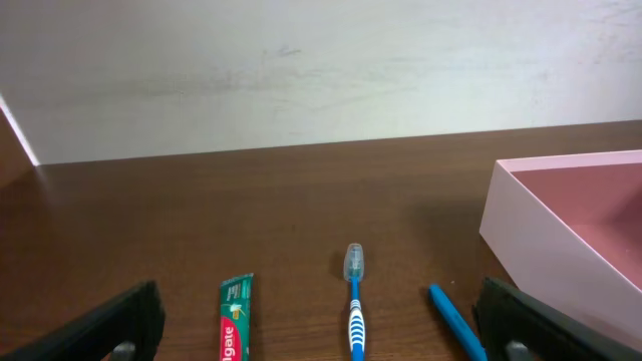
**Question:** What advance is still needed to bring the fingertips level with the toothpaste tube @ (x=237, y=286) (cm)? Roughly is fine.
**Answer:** The toothpaste tube @ (x=237, y=286): 16 cm.

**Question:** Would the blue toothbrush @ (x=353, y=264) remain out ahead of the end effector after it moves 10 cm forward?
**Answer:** yes

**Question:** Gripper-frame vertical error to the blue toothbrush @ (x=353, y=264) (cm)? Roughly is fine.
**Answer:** The TCP, moving up or down in gripper coordinates to center on the blue toothbrush @ (x=353, y=264), needs to go 14 cm down.

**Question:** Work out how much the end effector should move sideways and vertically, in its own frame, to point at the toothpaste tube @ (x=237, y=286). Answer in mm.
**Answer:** Go 80 mm to the left and 155 mm down.

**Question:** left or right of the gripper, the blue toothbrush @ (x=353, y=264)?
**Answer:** Right for the blue toothbrush @ (x=353, y=264).

